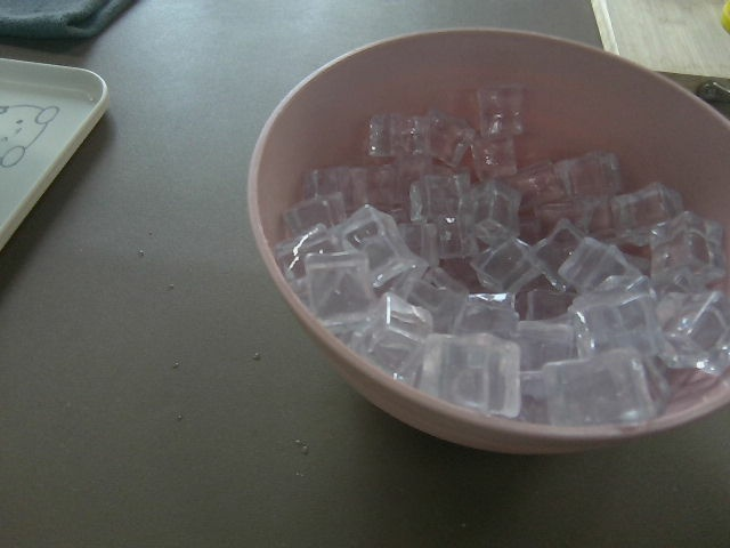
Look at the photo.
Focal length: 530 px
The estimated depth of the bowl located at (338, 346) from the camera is 6.1 in.
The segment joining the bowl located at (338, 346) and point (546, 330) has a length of 3.2 in.
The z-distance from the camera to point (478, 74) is 10.4 in.
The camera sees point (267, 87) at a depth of 15.0 in.
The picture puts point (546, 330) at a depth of 7.5 in.
